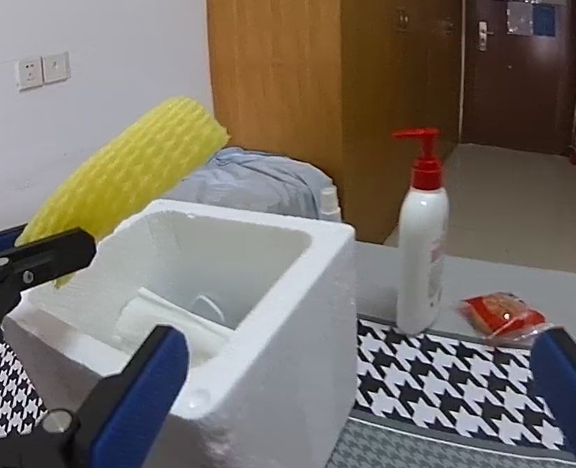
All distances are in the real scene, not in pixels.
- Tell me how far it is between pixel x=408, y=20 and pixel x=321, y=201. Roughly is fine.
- About 4 ft.
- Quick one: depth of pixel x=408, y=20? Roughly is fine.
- 6 ft.
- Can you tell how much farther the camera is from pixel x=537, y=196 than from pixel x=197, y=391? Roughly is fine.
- That's about 8 ft.
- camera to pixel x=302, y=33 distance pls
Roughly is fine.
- Somewhere near 5 ft.
